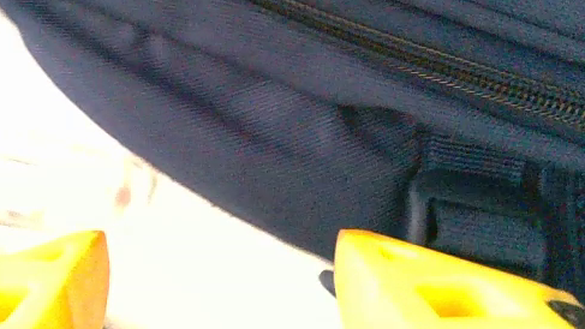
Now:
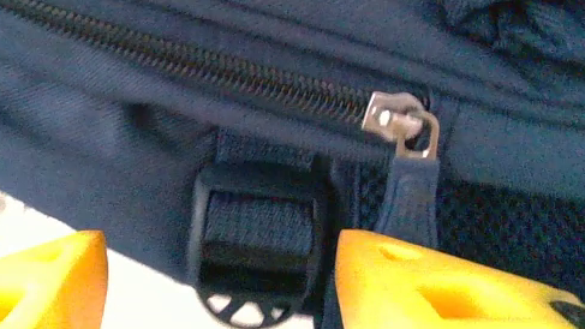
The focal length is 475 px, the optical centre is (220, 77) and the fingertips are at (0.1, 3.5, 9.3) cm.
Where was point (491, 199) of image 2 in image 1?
out of view
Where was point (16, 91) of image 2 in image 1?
[225, 88]
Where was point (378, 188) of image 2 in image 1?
out of view
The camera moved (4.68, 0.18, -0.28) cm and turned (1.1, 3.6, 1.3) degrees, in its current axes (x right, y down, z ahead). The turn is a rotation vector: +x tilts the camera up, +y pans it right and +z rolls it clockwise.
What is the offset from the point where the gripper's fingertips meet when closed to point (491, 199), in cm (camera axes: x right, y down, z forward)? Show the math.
In image 1: out of view, so can't triangulate
Estimated depth ≈ 11.2 cm
Right of the camera = (x − centre x) × depth ÷ focal length = (491 − 220) × 11.2 ÷ 475 = 6.4 cm
Down from the camera = (y − centre y) × depth ÷ focal length = (199 − 77) × 11.2 ÷ 475 = 2.9 cm
From the fingertips = (right, down, depth) − fingertips = (6.4, 2.9, 11.2) − (0.1, 3.5, 9.3) = (6.3, -0.6, 1.9) cm
Would the fingertips close on that exact spot? no
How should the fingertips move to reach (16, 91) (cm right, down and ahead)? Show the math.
In image 1: (225, 88)
Lens distortion: small
Without the rotation = (225, 88) rotated by (-1.1, -3.6, -1.3) degrees = (195, 97)
Parallax in x = 195 − 16 = 179 px
Pixels from centre = 195 − 220 = -25 px
Depth = (focal length × move right − pixels from centre × move ahead) ÷ parallax = (475 × 4.68 − (-25) × (-0.28)) ÷ 179 = (2223 − 7) ÷ 179 = 2216 ÷ 179 = 12.4 cm
Right of the camera = (x − centre x) × depth ÷ focal length = (16 − 220) × 12.4 ÷ 475 = -5.3 cm
Down from the camera = (y − centre y) × depth ÷ focal length = (91 − 77) × 12.4 ÷ 475 = 0.4 cm
From the fingertips = (right, down, depth) − fingertips = (-5.3, 0.4, 12.4) − (0.1, 3.5, 9.3) = (-5.4, -3.1, 3.1) cm
Would the fingertips close on that exact spot? no
